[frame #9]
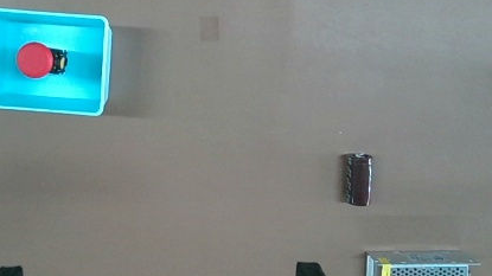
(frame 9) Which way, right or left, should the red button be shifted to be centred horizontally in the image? right
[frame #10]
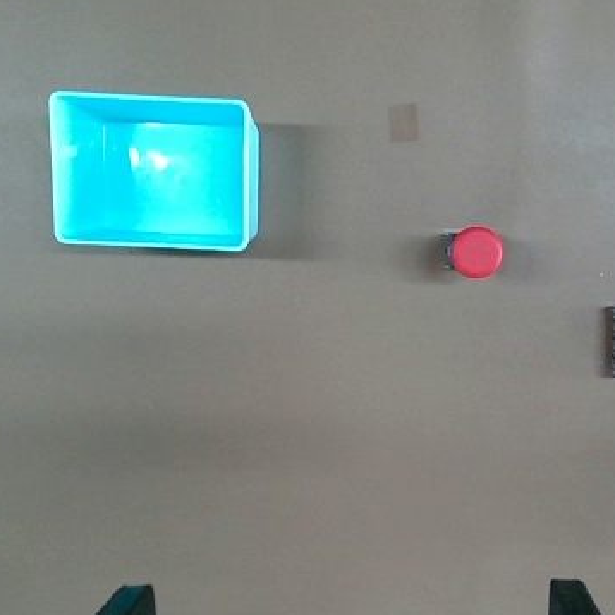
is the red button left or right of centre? right
